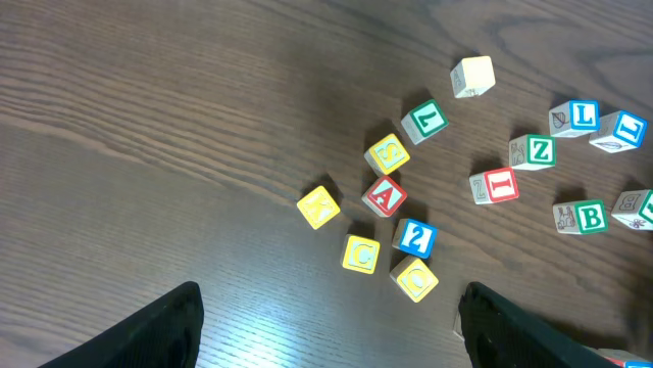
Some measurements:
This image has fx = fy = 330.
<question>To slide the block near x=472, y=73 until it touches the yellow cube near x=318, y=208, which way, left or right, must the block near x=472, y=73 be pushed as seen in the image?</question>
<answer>Left</answer>
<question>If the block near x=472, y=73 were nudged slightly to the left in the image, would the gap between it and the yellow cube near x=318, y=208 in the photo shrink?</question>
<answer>Yes</answer>
